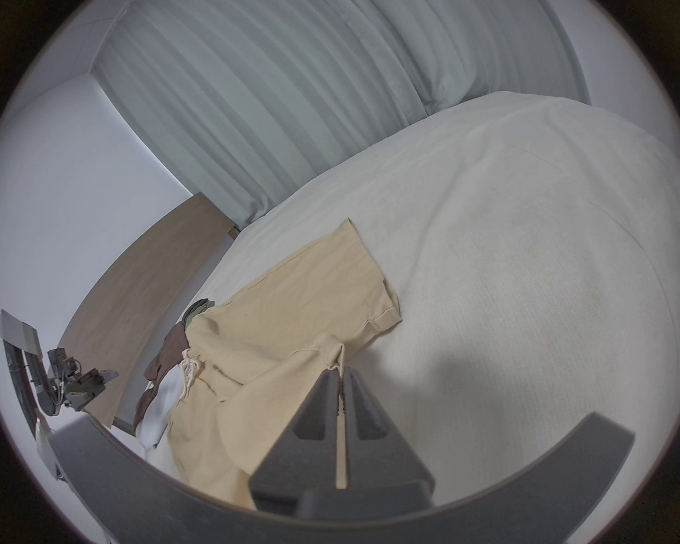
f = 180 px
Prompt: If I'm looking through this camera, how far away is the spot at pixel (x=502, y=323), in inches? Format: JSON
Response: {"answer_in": 3.7}

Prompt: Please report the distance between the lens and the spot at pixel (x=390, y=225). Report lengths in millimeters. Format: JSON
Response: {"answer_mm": 246}

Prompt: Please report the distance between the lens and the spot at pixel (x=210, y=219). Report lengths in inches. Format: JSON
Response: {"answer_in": 45.0}

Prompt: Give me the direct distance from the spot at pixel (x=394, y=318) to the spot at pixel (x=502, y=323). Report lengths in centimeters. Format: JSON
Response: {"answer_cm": 7.7}

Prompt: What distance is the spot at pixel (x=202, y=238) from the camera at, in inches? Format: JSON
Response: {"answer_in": 41.6}

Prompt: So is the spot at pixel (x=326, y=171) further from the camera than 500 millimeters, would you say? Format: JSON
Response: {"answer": true}

